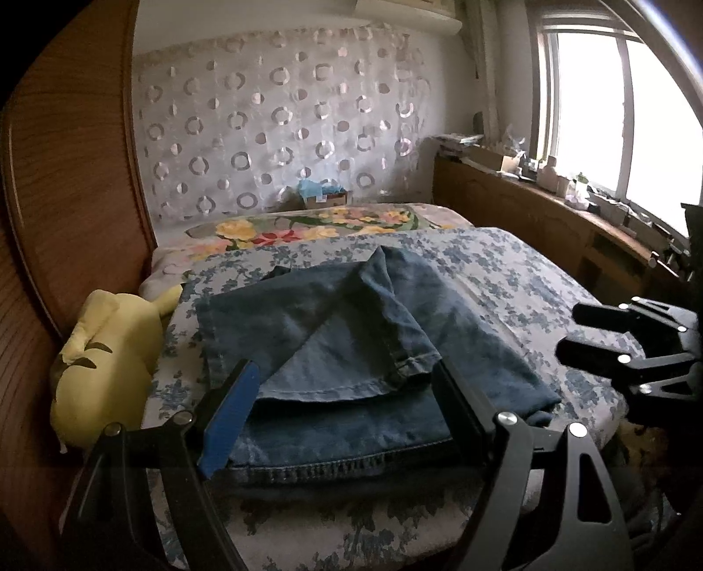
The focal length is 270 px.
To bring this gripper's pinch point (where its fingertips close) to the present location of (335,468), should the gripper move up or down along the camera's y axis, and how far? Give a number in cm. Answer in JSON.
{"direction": "down", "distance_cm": 7.7}

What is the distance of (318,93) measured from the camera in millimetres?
1610

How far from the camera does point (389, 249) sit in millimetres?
338

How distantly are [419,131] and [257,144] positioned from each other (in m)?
1.31

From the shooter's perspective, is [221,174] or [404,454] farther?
[221,174]

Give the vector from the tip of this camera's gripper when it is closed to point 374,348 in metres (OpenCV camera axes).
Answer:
(0.027, 0.013, 0.104)

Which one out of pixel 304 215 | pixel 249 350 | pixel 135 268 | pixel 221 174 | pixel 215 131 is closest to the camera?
pixel 249 350

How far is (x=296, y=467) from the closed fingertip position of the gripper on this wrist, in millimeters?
82

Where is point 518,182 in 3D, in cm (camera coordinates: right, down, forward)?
(113.8, -72.4, 139.9)

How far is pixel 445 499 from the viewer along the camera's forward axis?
0.479 ft

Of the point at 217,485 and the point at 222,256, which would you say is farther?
the point at 222,256

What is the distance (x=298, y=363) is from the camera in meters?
0.22

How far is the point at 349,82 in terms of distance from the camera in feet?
5.23

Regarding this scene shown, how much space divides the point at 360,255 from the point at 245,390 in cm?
37.0

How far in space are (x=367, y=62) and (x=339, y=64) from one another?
21.6 centimetres

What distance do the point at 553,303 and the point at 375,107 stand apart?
6.684ft

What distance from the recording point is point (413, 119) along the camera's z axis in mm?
1843

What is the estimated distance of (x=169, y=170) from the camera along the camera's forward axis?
5.189ft

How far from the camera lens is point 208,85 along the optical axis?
131.2 centimetres

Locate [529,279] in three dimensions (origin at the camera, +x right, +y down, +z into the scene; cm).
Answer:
(32.1, -2.4, 39.0)

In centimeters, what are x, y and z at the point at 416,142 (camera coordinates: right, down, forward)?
(60.4, -126.5, 196.8)

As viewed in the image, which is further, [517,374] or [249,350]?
[249,350]

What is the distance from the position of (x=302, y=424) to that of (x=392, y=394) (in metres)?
0.07

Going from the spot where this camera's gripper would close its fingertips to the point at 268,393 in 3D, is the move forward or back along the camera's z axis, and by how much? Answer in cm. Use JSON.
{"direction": "forward", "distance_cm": 5.6}

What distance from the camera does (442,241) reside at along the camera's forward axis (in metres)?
0.49

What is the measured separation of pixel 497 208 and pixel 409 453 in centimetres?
187.1

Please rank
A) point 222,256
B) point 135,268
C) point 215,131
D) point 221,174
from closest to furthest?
point 222,256, point 135,268, point 215,131, point 221,174
